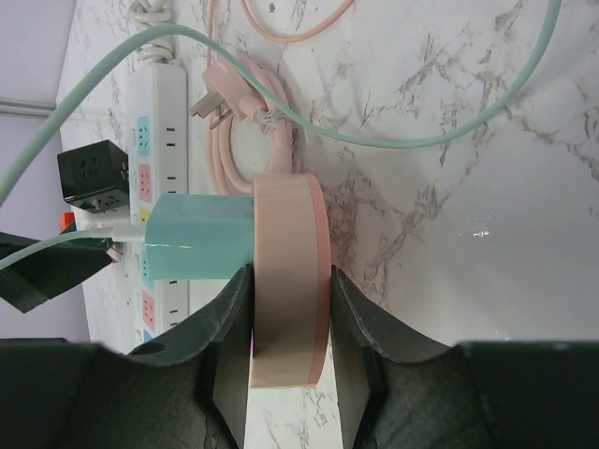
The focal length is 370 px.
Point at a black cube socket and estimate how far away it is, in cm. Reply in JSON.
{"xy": [94, 170], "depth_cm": 39.1}
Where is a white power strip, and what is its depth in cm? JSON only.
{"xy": [156, 88], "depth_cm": 30.5}
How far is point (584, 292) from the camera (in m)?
0.118
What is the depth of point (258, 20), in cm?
23.7
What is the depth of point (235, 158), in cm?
27.1
